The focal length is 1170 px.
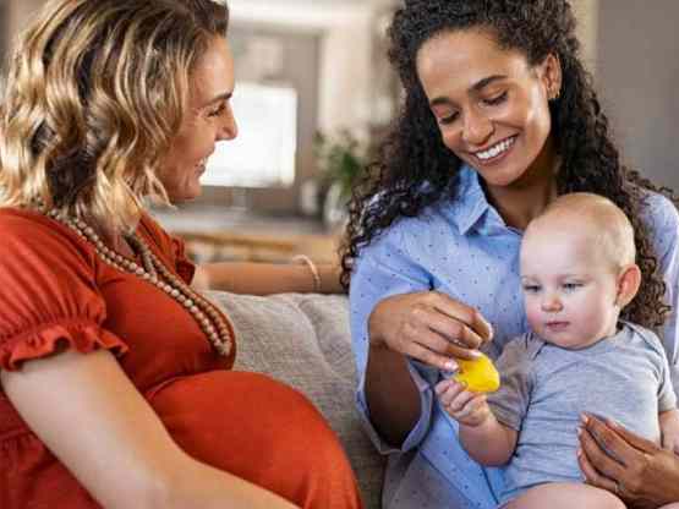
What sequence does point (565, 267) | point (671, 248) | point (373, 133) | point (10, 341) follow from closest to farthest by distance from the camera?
point (10, 341) < point (565, 267) < point (671, 248) < point (373, 133)

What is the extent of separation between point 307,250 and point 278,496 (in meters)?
4.25

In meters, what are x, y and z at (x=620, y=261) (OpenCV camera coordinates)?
(0.40, 0.01, 1.65)

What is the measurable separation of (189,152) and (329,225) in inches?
273

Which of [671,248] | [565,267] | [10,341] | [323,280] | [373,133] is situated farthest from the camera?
[373,133]

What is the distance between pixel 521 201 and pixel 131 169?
29.2 inches

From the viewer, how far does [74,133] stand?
126 centimetres

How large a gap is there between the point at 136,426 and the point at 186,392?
18 cm

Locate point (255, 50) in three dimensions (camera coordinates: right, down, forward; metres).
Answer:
(-0.75, -1.81, 10.39)

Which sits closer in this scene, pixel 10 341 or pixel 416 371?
pixel 10 341

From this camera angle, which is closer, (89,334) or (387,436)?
(89,334)

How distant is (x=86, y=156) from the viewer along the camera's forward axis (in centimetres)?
128

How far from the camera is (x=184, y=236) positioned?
20.4ft

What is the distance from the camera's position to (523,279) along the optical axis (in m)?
1.64

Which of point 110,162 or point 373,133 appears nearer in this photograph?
point 110,162

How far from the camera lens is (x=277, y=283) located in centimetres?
219

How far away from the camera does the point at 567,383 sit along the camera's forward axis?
1.62 metres

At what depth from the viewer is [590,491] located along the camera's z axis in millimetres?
1535

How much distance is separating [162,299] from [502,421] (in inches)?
21.3

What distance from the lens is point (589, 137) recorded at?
6.11ft

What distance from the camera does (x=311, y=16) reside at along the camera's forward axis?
33.1ft

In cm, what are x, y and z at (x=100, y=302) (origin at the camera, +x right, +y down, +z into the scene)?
(-24, 5, 120)

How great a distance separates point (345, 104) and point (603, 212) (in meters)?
8.84
